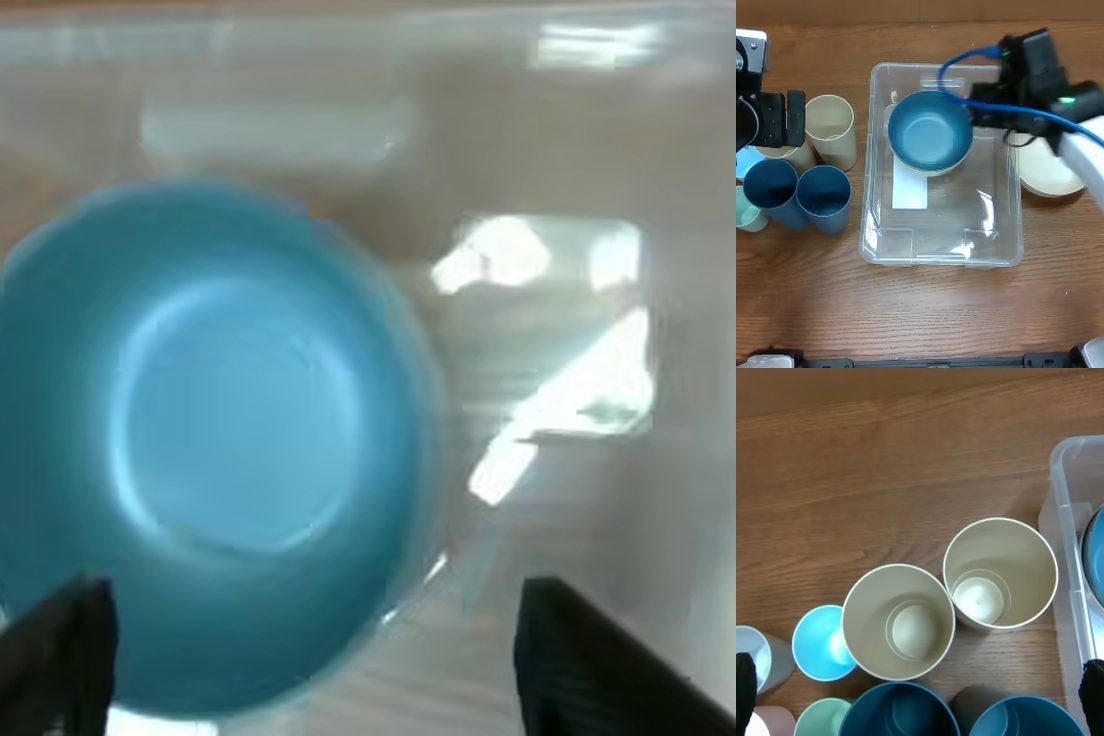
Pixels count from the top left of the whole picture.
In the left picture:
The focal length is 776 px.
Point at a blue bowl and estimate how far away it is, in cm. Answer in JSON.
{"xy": [192, 439], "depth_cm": 29.5}
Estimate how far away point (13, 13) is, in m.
0.39
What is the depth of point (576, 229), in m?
0.29
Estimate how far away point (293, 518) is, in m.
0.28
